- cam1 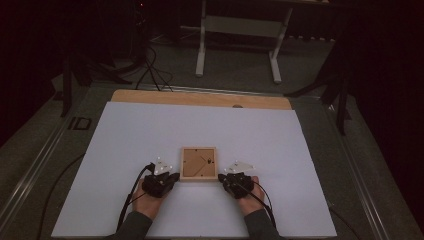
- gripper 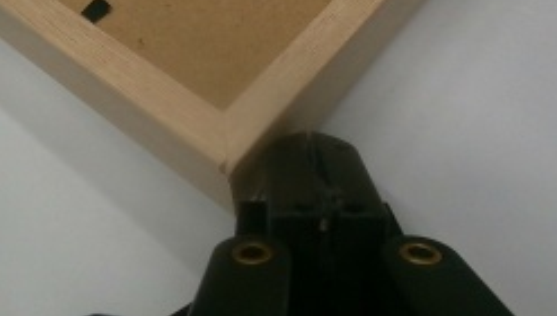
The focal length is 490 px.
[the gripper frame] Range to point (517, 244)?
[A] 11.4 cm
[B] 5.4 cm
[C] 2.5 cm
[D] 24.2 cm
A
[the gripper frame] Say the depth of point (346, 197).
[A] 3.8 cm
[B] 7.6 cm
B
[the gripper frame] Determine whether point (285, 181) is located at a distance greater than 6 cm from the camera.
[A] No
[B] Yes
B
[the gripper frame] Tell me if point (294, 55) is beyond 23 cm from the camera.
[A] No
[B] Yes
A
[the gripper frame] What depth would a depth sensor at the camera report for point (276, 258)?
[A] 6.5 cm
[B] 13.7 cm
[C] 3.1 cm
A
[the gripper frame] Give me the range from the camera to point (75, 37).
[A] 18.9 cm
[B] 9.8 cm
B
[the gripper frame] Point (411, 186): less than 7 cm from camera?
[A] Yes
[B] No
B
